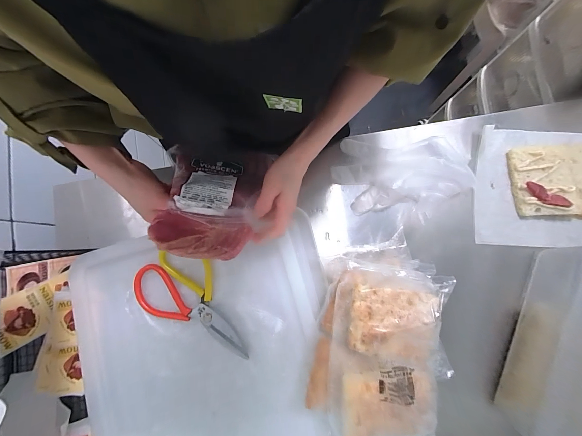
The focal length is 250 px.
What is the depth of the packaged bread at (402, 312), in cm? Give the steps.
Edge pixels: (336, 288), (453, 288)
Real span ≈ 15.0 cm
Span in pixels = 453 - 336 = 117 px
Depth = focal length · real span / span in pixels = 250 · 15.0 / 117 = 32.1 cm
